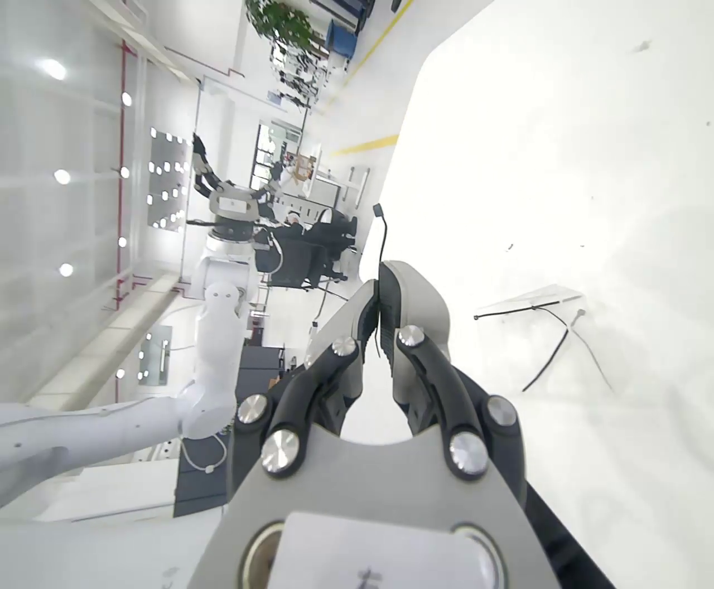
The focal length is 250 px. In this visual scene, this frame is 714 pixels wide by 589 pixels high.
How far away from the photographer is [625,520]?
18.1 centimetres

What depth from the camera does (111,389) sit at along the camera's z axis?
15.037 feet

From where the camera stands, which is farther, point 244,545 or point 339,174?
point 339,174

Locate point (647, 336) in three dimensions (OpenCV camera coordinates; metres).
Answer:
(0.204, 0.047, 0.189)

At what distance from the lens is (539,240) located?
0.28m

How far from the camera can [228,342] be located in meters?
0.50

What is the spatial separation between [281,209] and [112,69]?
542.4cm

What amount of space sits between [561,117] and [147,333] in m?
7.19

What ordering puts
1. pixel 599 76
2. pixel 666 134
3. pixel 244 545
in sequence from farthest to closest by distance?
pixel 599 76 > pixel 666 134 > pixel 244 545

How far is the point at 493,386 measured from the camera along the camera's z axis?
11.60 inches

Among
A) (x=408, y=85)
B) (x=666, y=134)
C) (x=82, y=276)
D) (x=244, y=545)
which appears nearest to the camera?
(x=244, y=545)

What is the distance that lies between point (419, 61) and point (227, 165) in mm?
5726

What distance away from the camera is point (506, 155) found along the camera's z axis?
339mm

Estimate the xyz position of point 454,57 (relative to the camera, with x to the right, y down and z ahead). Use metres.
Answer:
(0.152, -0.433, 0.495)

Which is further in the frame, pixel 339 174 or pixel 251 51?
pixel 251 51

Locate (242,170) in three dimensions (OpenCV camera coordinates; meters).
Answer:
(-3.430, -2.633, 6.251)

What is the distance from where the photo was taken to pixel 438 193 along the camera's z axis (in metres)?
0.47

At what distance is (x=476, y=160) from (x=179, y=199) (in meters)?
7.35

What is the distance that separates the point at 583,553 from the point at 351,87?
5304 millimetres

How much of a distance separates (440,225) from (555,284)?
0.22 m

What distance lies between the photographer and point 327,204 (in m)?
3.79

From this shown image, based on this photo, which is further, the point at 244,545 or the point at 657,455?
the point at 657,455

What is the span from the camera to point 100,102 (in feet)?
15.27
